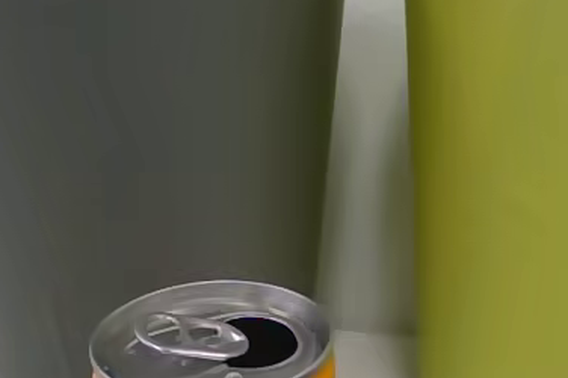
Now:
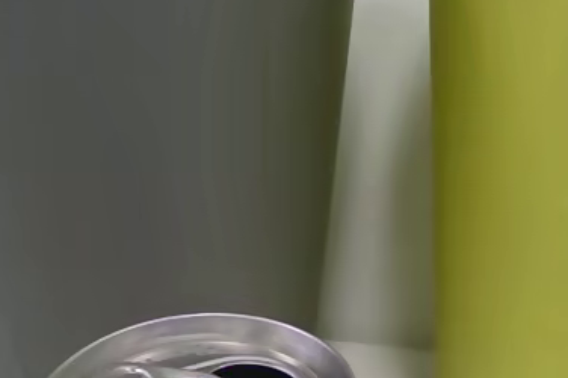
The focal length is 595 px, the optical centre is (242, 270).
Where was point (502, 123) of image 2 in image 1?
[462, 130]
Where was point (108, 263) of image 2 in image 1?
[134, 248]
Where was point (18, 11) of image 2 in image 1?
[68, 43]
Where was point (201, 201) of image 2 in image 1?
[213, 196]
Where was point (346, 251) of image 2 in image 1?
[343, 247]
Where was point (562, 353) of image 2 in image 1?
[517, 322]
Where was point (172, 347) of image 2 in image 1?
[193, 304]
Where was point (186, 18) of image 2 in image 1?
[201, 47]
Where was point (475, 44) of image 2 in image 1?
[439, 65]
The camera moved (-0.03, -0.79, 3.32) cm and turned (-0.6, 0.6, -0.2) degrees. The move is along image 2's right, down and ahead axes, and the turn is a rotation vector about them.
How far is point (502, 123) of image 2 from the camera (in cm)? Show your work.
Match in image 1: (462, 130)
Lens distortion: small
Corrected for the turn = (462, 130) rotated by (0.6, -0.6, 0.2) degrees = (456, 125)
Disparity in x = 456 - 502 = -46 px
Pixels from centre = 456 - 242 = 214 px
Depth = (focal length * move right - pixels from centre * move ahead) / disparity = (595 * (-0.03) - 214 * 3.32) / (-46) = (-17.85 - 710.48) / (-46) = -728.33 / (-46) = 15.8 cm
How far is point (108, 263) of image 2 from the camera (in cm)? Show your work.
Match in image 1: (134, 248)
Lens distortion: small
Corrected for the turn = (134, 248) rotated by (0.6, -0.6, 0.2) degrees = (128, 241)
Disparity in y = 241 - 263 = -22 px
Pixels from centre = 241 - 270 = -29 px
Depth = (focal length * move down - pixels from centre * move ahead) / disparity = (595 * (-0.79) - (-29) * 3.32) / (-22) = (-470.05 - (-96.28)) / (-22) = -373.77 / (-22) = 17.0 cm
